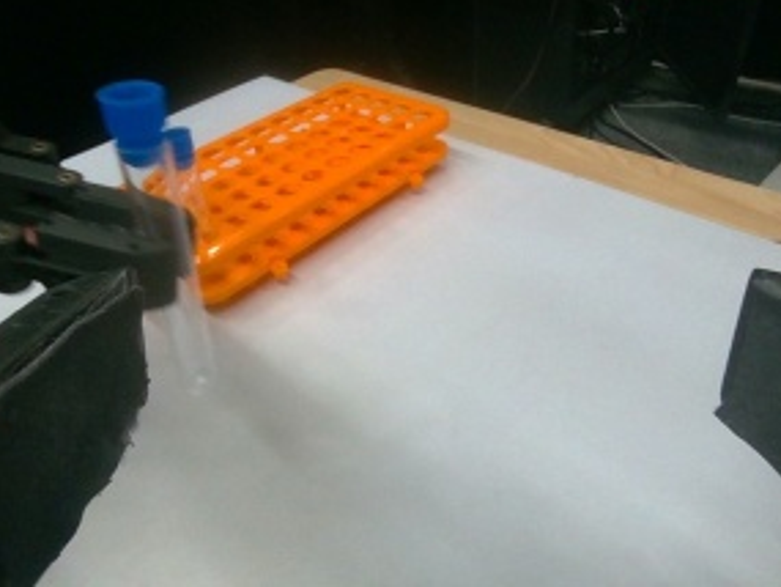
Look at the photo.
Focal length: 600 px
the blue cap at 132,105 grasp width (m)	0.015
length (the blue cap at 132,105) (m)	0.023
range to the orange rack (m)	0.414
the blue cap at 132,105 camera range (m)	0.155
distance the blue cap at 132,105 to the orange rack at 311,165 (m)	0.261
